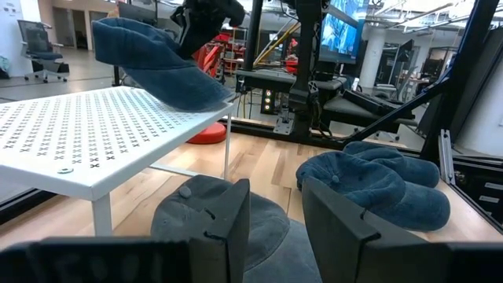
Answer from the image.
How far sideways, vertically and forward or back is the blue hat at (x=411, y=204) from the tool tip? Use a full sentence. From the current fingertip position, the blue hat at (x=411, y=204) is reached by moving 246 mm to the right, 177 mm down and 257 mm forward.
